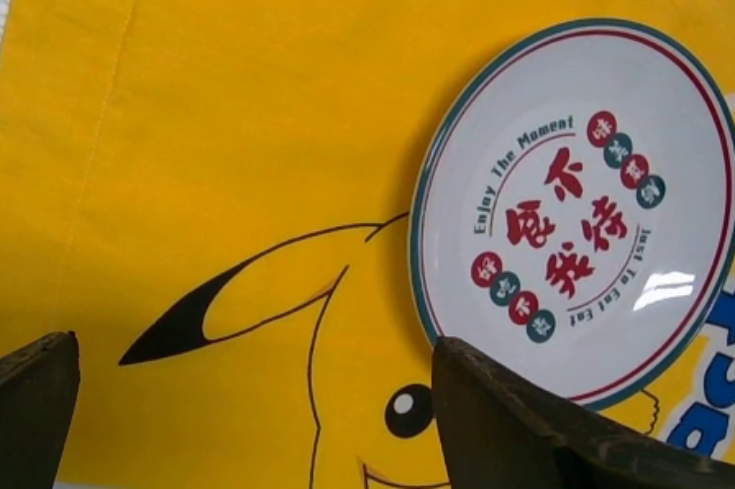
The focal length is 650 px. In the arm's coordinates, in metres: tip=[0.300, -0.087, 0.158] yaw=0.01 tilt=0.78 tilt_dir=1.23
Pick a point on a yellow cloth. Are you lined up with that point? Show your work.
Yellow cloth: at (238, 58)
Going straight down, the gripper lands at: (161, 268)
Error right in the image ~ 0.035 m
Error up in the image ~ 0.090 m
Image right, in the arm's axes = (cos(yaw), sin(yaw)) = (cos(0.01), sin(0.01)) = (1.000, 0.010)
Image up, in the arm's axes = (-sin(yaw), cos(yaw)) = (-0.010, 1.000)
Move = error right * image right + error up * image up = 0.035 * (1.000, 0.010) + 0.090 * (-0.010, 1.000) = (0.034, 0.090) m
Goal = tip + move = (0.300, -0.087) + (0.034, 0.090) = (0.334, 0.003) m
Distance to move = sqrt(0.034**2 + 0.090**2) = 0.096 m
Lined up (within 0.02 m)? 0.096 >= 0.02, so no
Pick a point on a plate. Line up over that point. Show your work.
Plate: at (576, 214)
Going straight down, the gripper lands at: (161, 268)
Error right in the image ~ 0.215 m
Error up in the image ~ 0.021 m
Image right, in the arm's axes = (cos(yaw), sin(yaw)) = (cos(0.01), sin(0.01)) = (1.000, 0.010)
Image up, in the arm's axes = (-sin(yaw), cos(yaw)) = (-0.010, 1.000)
Move = error right * image right + error up * image up = 0.215 * (1.000, 0.010) + 0.021 * (-0.010, 1.000) = (0.215, 0.023) m
Goal = tip + move = (0.300, -0.087) + (0.215, 0.023) = (0.515, -0.064) m
Distance to move = sqrt(0.215**2 + 0.023**2) = 0.216 m
Lined up before the move (within 0.02 m)? 0.216 >= 0.02, so no
